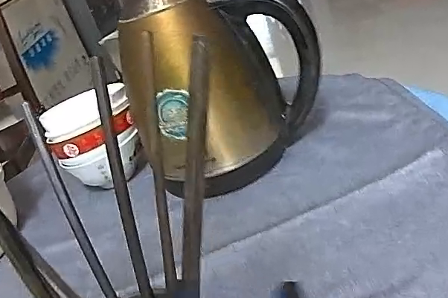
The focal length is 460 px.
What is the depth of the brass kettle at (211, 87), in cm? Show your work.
Actual size ≈ 19.8 cm
Endpoints: (122, 72), (313, 105)
Apparent size = √((313 − 122)² + (105 − 72)²) = 194 px
Distance from the camera = focal length × actual size ÷ apparent size = 460 × 19.8 ÷ 194 = 46.9 cm
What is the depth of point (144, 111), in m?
0.45
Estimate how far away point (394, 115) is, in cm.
48.8
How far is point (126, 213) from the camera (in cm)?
23.8
